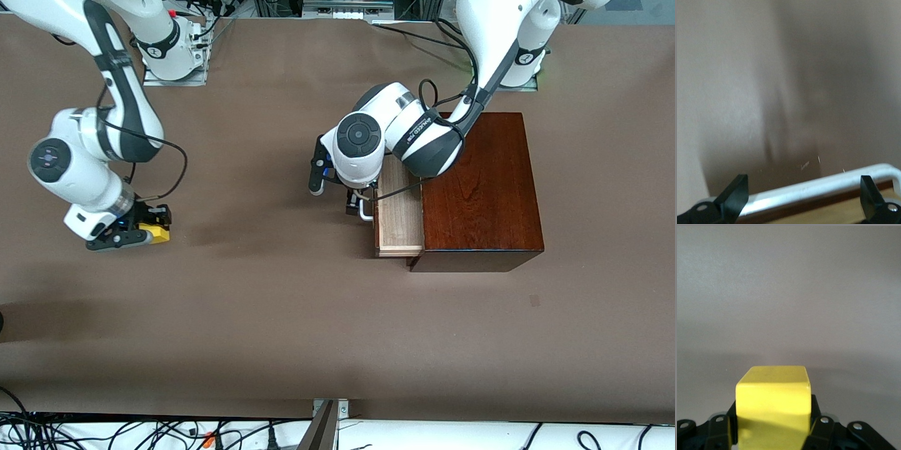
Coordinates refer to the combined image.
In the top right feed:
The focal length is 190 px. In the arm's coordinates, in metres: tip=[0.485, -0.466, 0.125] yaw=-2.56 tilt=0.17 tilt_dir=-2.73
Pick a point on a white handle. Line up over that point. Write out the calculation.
White handle: pixel (824, 186)
Where the gripper would land: (795, 137)
Offset right in the picture: about 0.018 m
Offset up in the picture: about -0.011 m
Picture right, in the arm's axes = (cos(yaw), sin(yaw)) = (cos(-2.56), sin(-2.56)) = (-0.836, -0.549)
Picture up, in the arm's axes = (-sin(yaw), cos(yaw)) = (0.549, -0.836)
Move = offset right * picture right + offset up * picture up = 0.018 * (-0.836, -0.549) + (-0.011) * (0.549, -0.836) = (-0.021, -0.001) m
New position = tip + move = (0.485, -0.466) + (-0.021, -0.001) = (0.464, -0.467) m
Length of the move = sqrt((-0.021)^2 + (-0.001)^2) = 0.021 m
Lined up already (within 0.02 m)? 0.021 >= 0.02, so no
